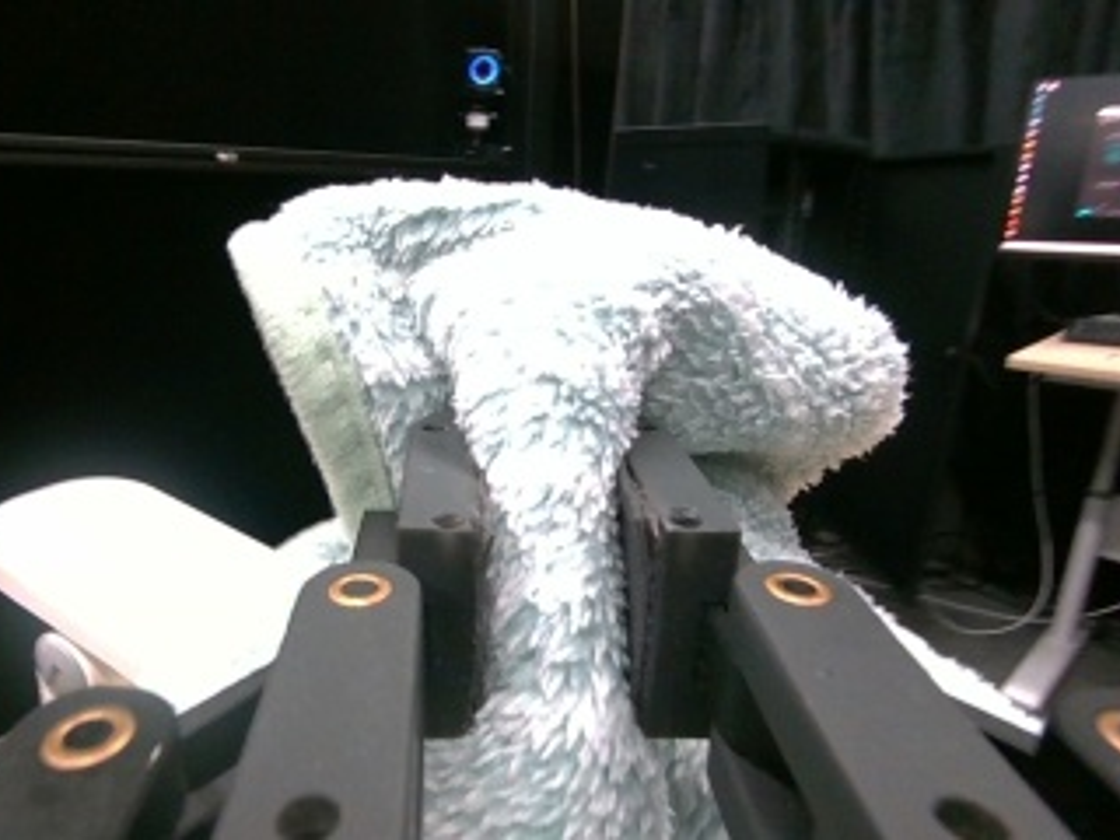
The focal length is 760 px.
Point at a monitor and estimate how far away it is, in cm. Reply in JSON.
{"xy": [1111, 162], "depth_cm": 149.7}
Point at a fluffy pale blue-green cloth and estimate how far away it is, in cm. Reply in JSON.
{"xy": [561, 313], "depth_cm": 9.0}
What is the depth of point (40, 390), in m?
1.107
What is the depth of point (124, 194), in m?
1.119
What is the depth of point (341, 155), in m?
1.344
